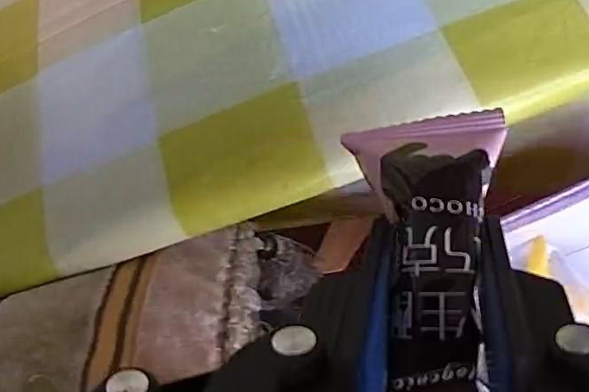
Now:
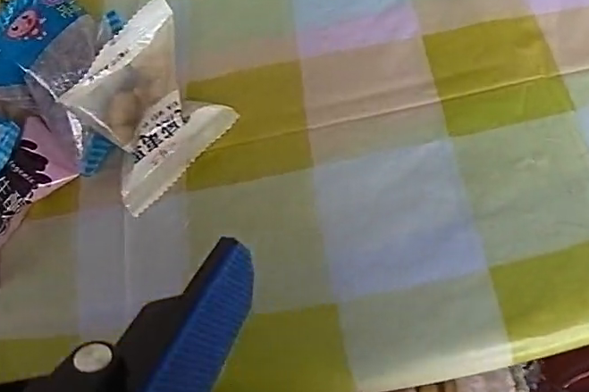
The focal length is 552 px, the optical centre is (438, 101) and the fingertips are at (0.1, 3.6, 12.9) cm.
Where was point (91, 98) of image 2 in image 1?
out of view
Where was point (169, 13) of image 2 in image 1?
out of view
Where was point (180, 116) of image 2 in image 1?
out of view
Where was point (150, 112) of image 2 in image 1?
out of view
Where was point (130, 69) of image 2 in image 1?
out of view
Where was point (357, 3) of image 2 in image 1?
out of view
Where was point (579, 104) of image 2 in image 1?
out of view
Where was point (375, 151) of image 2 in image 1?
[83, 50]
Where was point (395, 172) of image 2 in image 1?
[96, 65]
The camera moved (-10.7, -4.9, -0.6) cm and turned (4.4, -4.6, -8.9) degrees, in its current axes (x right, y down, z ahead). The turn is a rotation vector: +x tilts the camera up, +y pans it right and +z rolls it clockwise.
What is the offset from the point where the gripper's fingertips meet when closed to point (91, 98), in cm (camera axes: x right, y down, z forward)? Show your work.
Same point in image 1: out of view, so can't triangulate
Depth by eye ≈ 19.2 cm
Right of the camera ≈ -14.1 cm
Down from the camera ≈ -0.1 cm
Offset = (right, down, depth) - fingertips = (-14.1, -0.1, 19.2) - (0.1, 3.6, 12.9) = (-14.2, -3.7, 6.3) cm
Is that point where the fingertips would close? no
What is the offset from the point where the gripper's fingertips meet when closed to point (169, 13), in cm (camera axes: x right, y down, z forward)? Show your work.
Same point in image 1: out of view, so can't triangulate
Depth by eye ≈ 21.3 cm
Right of the camera ≈ -11.5 cm
Down from the camera ≈ -3.7 cm
Offset = (right, down, depth) - fingertips = (-11.5, -3.7, 21.3) - (0.1, 3.6, 12.9) = (-11.6, -7.3, 8.4) cm
Is that point where the fingertips would close? no
